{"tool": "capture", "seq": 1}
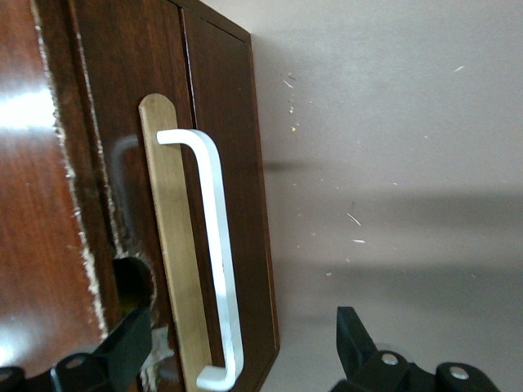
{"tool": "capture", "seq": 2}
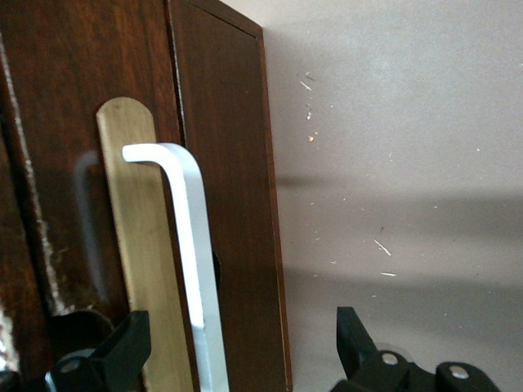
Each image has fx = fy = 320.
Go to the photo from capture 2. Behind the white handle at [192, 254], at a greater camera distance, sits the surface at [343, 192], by 12 cm.
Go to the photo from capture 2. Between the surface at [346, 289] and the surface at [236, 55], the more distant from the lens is the surface at [346, 289].
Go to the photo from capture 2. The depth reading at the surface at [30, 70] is 11 cm.
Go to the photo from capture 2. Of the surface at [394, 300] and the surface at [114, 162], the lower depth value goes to the surface at [114, 162].
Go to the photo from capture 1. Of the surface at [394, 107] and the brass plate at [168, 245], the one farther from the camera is the surface at [394, 107].
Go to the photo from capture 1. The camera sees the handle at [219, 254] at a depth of 18 cm.
